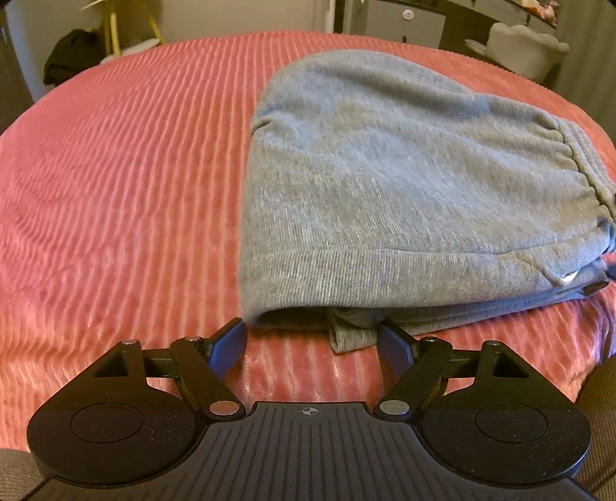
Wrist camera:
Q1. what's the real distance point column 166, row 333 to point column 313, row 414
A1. Approximately 13.3 cm

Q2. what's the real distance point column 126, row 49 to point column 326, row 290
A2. Approximately 199.8 cm

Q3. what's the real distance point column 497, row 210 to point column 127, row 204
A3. Approximately 29.5 cm

